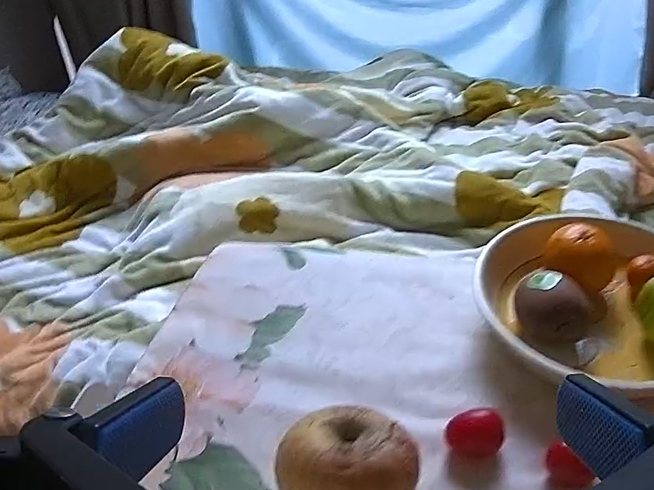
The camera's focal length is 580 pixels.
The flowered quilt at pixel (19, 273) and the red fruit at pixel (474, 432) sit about 0.761 m from each other.
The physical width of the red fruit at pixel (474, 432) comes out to 0.034 m.
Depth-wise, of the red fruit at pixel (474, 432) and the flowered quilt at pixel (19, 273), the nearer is the red fruit.
